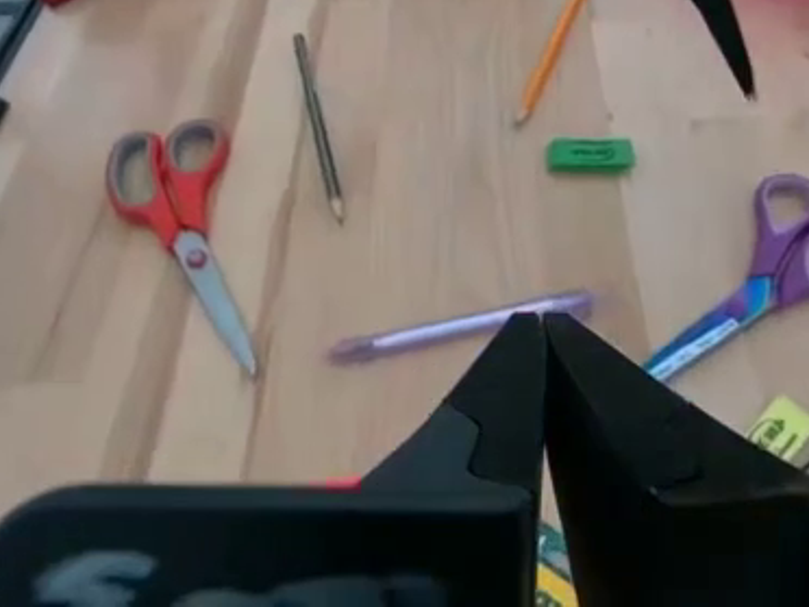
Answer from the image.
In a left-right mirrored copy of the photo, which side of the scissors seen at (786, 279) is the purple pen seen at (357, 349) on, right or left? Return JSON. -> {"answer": "right"}
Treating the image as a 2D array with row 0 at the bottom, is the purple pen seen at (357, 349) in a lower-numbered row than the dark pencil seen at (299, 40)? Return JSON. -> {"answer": "yes"}
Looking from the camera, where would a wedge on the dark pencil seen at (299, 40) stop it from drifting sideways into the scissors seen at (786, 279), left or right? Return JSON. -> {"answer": "right"}
